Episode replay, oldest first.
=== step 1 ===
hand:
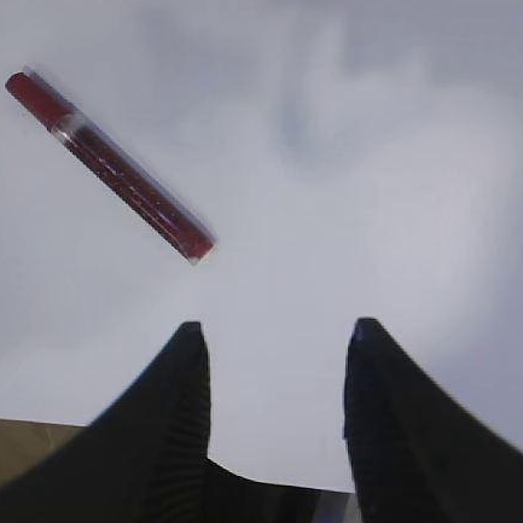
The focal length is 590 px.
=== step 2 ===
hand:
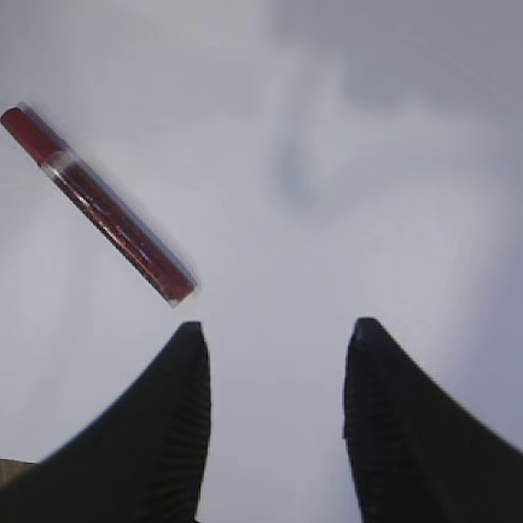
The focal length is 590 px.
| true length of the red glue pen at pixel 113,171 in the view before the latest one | 13.1 centimetres. |
